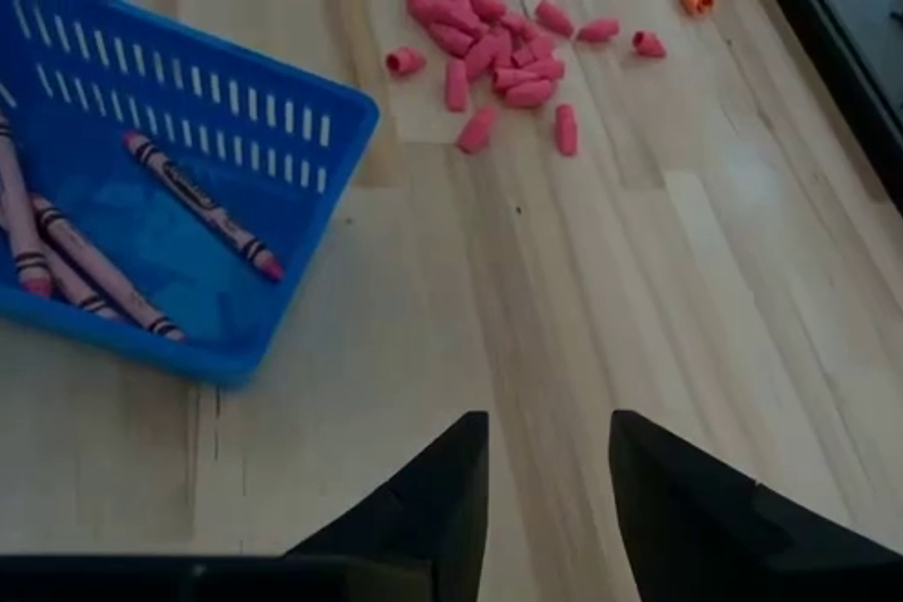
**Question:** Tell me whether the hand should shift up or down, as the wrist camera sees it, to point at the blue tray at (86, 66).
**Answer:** up

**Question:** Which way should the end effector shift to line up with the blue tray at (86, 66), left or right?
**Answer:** left

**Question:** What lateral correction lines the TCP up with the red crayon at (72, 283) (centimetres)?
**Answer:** 15.7 to the left

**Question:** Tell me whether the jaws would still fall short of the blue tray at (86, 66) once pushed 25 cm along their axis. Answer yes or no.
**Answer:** No

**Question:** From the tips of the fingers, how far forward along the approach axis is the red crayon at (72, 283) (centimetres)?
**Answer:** 9.9

